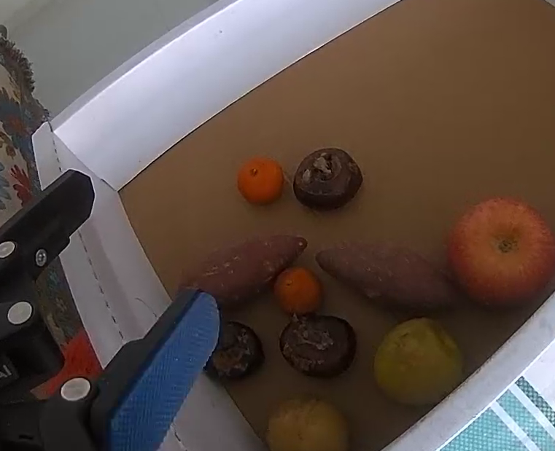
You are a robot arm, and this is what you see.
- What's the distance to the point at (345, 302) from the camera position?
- 28.6 cm.
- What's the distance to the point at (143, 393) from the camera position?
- 8.5 cm.
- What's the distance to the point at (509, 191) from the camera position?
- 28.4 cm.
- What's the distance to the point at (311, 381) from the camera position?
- 27.2 cm.
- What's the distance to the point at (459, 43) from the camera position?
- 34.7 cm.
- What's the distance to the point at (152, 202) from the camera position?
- 36.2 cm.
